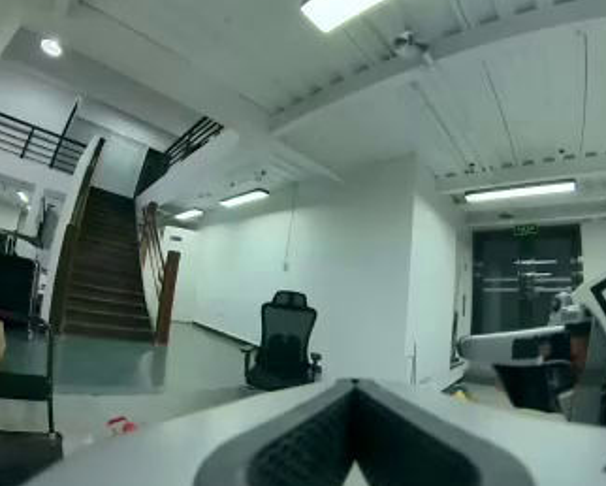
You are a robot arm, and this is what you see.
**Question:** What's the camera-distance offset of the spot at pixel (x=403, y=358) beyond the spot at pixel (x=405, y=14)?
**Answer:** roughly 1.15 m

**Question:** What's the z-distance of the spot at pixel (x=430, y=78) from the camera?
**Answer:** roughly 1.86 m

**Question:** Please verify whether the lens is less than 8.9 m from the spot at pixel (x=460, y=313).
**Answer:** yep

**Question:** Seen from the camera, which is farther off, the spot at pixel (x=529, y=187) or the spot at pixel (x=339, y=291)?
**Answer:** the spot at pixel (x=339, y=291)

**Question:** please estimate depth for the spot at pixel (x=379, y=8)
**Answer:** roughly 1.40 m

**Question:** I need the actual distance from the spot at pixel (x=379, y=8) to the spot at pixel (x=460, y=313), not the on-screen one.
**Answer:** roughly 4.21 m

